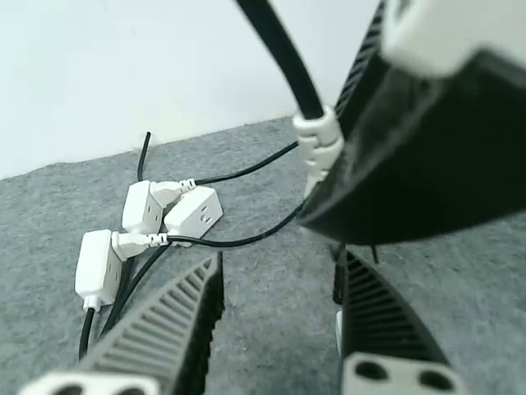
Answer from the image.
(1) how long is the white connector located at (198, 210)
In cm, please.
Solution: 5.1
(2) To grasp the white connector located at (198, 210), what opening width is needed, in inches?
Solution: 1.3
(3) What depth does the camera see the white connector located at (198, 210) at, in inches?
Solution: 11.9
